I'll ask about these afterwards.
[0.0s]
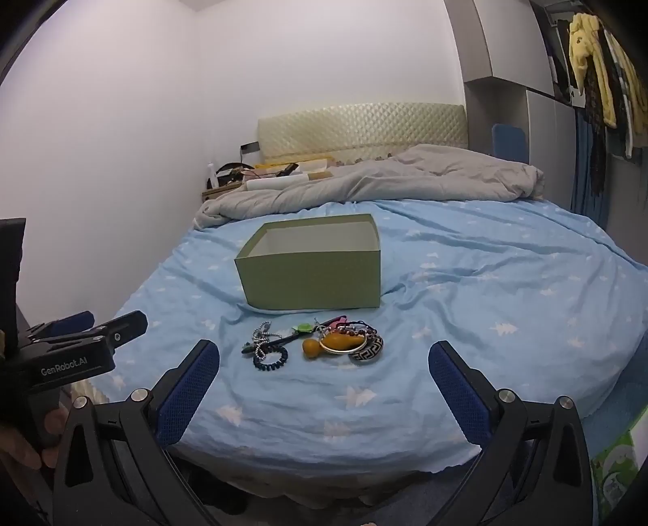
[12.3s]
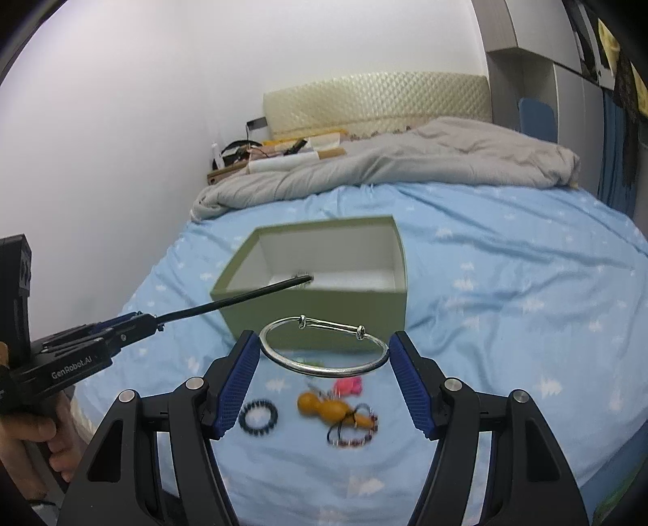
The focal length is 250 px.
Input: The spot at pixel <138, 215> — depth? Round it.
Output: 1.00 meters, roughly.
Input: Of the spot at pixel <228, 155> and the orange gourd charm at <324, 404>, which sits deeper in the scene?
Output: The spot at pixel <228, 155>, by depth.
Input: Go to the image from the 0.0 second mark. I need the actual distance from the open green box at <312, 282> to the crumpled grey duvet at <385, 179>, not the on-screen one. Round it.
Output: It's about 0.65 meters.
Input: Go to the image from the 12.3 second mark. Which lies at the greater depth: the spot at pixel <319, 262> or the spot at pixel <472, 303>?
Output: That's the spot at pixel <319, 262>.
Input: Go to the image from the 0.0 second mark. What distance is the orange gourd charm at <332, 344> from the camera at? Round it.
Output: The depth is 0.33 meters.
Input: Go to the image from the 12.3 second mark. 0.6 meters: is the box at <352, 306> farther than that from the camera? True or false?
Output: false
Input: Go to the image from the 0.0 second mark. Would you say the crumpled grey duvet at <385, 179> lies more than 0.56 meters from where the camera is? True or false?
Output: true
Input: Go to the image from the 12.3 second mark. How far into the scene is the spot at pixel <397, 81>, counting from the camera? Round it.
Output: Close to 1.33 meters.
